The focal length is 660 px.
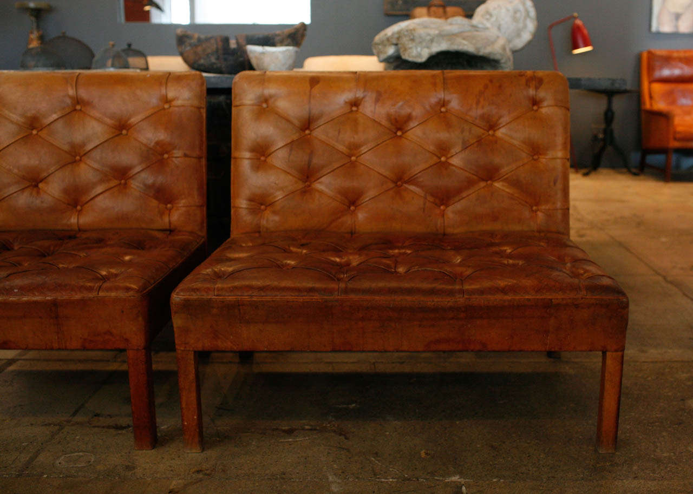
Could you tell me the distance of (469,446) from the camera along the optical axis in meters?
1.43

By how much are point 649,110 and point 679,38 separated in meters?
1.06

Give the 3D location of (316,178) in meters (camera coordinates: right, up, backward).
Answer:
(-0.08, 0.19, -1.81)

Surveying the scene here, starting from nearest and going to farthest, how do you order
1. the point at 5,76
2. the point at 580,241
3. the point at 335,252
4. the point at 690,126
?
the point at 335,252, the point at 5,76, the point at 580,241, the point at 690,126

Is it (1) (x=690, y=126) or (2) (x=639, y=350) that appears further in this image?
(1) (x=690, y=126)

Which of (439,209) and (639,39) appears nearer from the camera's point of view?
(439,209)

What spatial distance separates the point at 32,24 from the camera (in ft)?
21.2

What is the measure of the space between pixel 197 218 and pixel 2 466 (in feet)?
2.49

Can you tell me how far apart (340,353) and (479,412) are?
51cm

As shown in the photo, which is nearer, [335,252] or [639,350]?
[335,252]

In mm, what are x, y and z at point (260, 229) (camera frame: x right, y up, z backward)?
(-235, 47, -1808)

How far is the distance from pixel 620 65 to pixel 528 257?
570 cm

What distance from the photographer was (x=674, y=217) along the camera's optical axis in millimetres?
3939

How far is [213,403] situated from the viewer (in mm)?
1632

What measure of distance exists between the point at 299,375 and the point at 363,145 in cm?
65

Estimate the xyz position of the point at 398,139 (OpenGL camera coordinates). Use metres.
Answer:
(0.14, 0.29, -1.80)

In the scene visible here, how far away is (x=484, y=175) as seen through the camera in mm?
1796

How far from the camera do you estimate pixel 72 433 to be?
4.87 feet

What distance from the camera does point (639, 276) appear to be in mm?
2713

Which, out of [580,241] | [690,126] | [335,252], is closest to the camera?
[335,252]

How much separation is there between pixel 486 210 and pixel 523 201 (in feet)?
0.34

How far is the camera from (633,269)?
281 cm

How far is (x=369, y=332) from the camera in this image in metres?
1.34
